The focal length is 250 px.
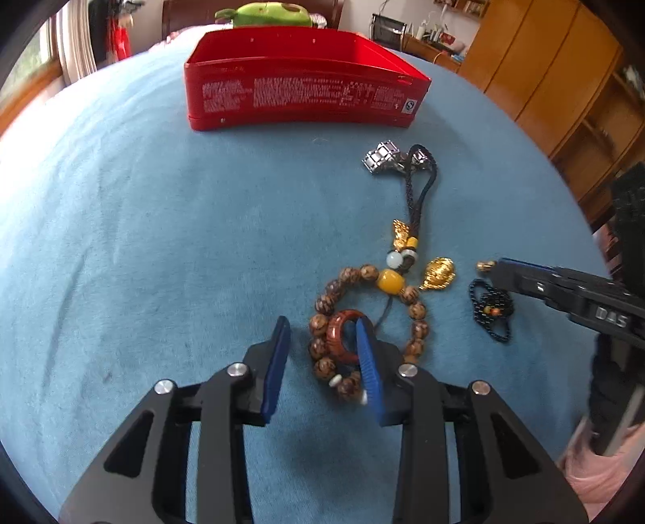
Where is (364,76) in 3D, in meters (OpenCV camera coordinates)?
(0.037, -0.174, 0.178)

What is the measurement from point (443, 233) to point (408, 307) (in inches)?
2.96

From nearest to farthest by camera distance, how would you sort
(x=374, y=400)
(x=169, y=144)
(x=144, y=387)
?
(x=374, y=400) → (x=144, y=387) → (x=169, y=144)

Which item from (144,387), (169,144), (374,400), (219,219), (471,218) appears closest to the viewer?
(374,400)

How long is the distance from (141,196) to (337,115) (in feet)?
0.630

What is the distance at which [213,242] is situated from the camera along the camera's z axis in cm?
13.6

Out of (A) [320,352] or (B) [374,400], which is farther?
(A) [320,352]

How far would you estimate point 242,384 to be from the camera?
2.79 inches

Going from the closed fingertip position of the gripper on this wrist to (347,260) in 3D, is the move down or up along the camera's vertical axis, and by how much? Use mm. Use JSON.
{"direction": "up", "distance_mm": 38}

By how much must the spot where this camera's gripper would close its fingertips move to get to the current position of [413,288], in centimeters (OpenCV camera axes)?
(5.5, -2.1, 1.4)

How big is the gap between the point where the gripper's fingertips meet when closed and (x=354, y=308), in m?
0.021

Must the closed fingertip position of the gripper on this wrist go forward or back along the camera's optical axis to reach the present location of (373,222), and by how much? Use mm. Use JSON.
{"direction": "forward", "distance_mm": 37}

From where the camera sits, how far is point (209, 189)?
6.01 inches

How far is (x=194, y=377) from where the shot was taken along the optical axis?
10.3cm

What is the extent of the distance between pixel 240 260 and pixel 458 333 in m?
0.145

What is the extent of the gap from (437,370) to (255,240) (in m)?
0.134

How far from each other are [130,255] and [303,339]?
0.388 feet

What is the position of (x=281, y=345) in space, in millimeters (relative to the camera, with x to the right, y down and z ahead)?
(-17, 33, 97)

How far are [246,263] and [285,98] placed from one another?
0.155m

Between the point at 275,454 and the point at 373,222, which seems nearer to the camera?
the point at 275,454

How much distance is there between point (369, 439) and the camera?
105 mm

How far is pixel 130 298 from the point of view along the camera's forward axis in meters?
0.110

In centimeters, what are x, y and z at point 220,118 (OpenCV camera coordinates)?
(-9.2, -13.1, 17.8)

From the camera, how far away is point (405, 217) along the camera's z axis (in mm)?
176

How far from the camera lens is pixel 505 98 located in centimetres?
111.3

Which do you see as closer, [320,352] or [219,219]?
[320,352]

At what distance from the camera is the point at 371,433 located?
0.107 m
